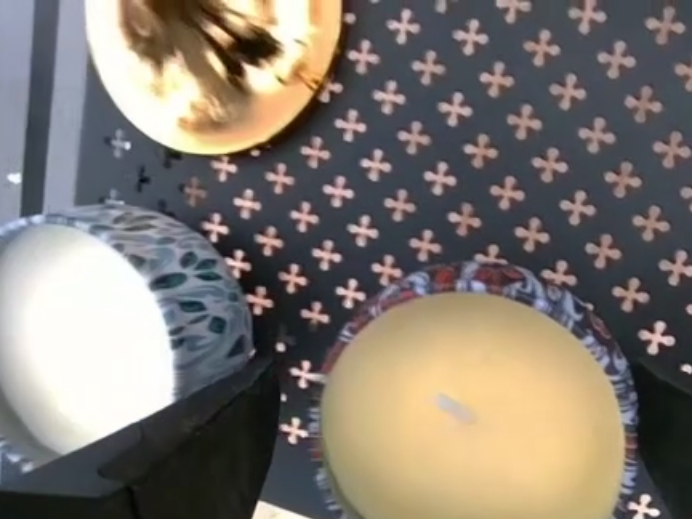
Question: If you covered the right half of this photo with your hand, would most of the mosaic tin seen at (55,327) still be visible?
Answer: Yes.

Question: If the camera swivels sideways, in which direction, left or right, is the mosaic tin seen at (55,327) lost before it is ever centred?
Answer: Right.

